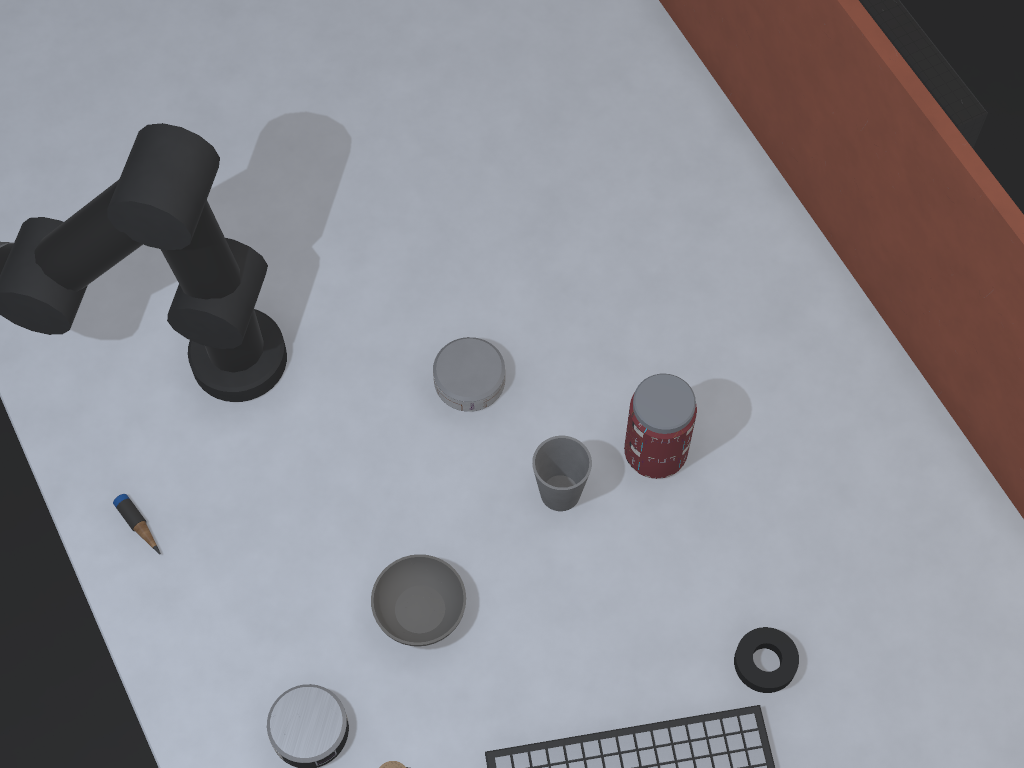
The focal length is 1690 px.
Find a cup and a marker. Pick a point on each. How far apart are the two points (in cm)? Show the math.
Cup: pixel (561, 471), depth: about 194.9 cm
Marker: pixel (134, 519), depth: about 191.9 cm
Difference in the image plane: about 48.7 cm
Depth difference = 194.9 - 191.9 = 3.0 cm
Total distance = sqrt(difference in the image plane^2 + depth difference^2) = sqrt(48.7^2 + 3.0^2) = 48.8 cm
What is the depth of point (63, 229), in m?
1.74
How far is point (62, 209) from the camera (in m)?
2.13
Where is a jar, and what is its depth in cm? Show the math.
Pixel: (660, 426)
Edge pixels: (628, 421), (692, 430)
Apparent span = sqrt((692 - 628)^2 + (430 - 421)^2) = 65 px
Real span: about 7.1 cm
Distance = focal length * real span / apparent span = 1690 * 7.1 / 65 = 184.6 cm
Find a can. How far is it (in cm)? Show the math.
Pixel: (469, 374)
Edge pixels: (469, 337), (469, 411)
Apparent span = 411 - 337 = 74 px
Real span: about 8.9 cm
Distance = focal length * real span / apparent span = 1690 * 8.9 / 74 = 203.3 cm
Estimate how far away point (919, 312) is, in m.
1.95
